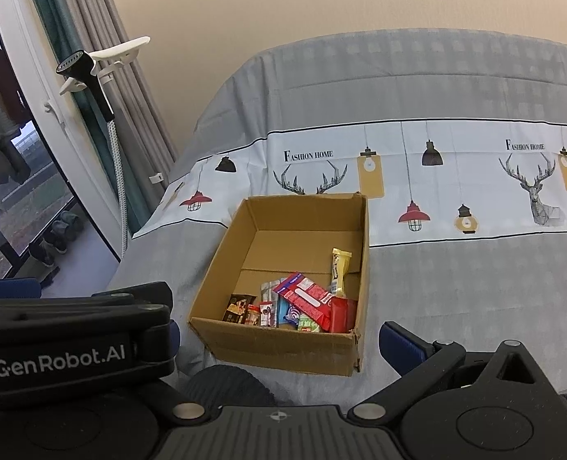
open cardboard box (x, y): (283, 346)
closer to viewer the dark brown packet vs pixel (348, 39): the dark brown packet
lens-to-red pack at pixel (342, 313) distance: 50.0 centimeters
